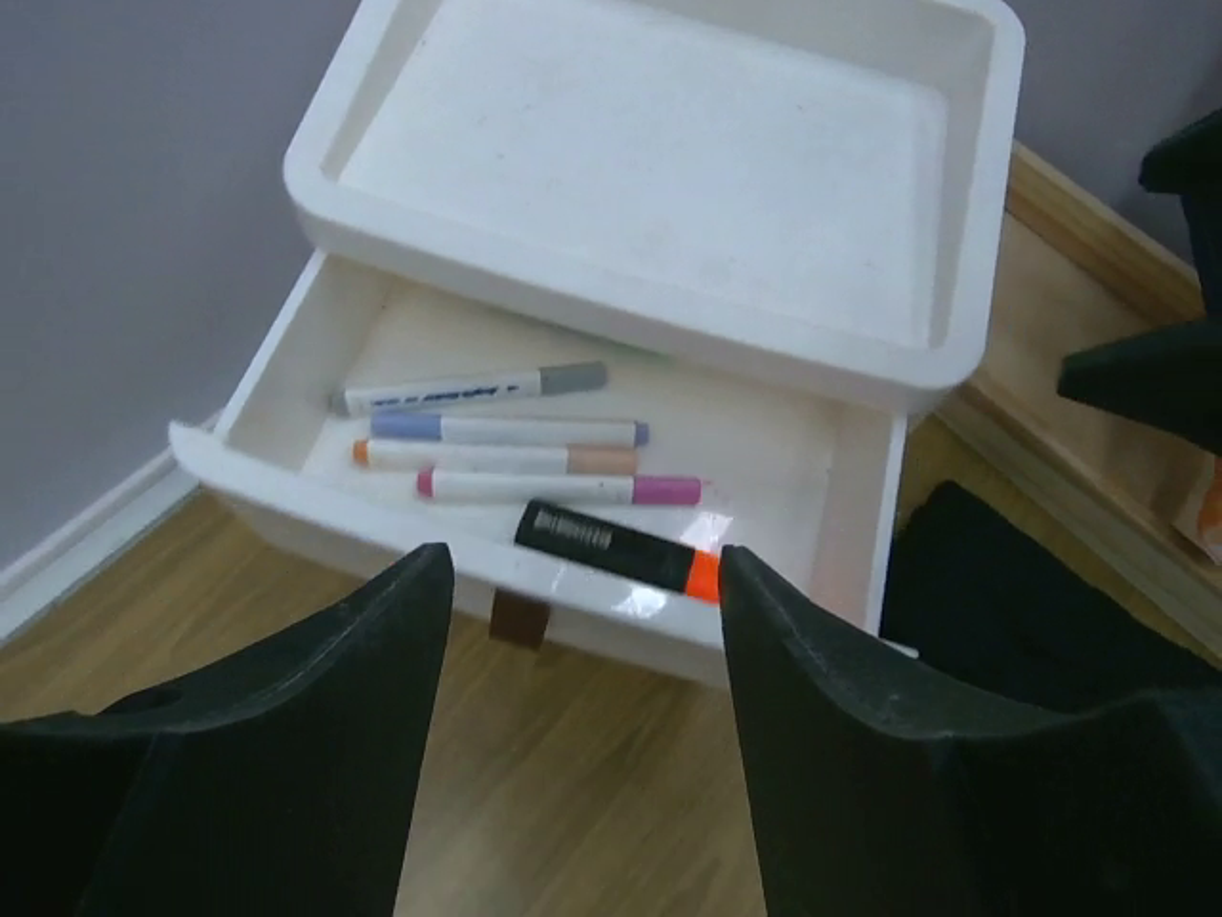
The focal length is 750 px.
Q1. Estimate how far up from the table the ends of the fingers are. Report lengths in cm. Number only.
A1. 32.6

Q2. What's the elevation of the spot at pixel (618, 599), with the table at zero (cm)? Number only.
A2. 22.6

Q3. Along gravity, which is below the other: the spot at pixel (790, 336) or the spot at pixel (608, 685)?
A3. spot at pixel (608, 685)

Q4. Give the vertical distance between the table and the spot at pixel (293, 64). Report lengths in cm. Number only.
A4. 18.2

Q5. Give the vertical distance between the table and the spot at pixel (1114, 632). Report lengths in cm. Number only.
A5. 3.3

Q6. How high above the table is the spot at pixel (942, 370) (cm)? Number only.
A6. 25.1

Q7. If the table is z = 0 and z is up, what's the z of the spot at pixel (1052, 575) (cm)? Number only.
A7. 3.6

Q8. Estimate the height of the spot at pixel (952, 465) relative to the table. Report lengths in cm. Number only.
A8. 0.0

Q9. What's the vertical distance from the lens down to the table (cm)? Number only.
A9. 47.0

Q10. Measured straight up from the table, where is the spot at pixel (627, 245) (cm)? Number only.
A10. 24.1

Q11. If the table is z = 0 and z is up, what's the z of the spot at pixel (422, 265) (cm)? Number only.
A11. 24.1

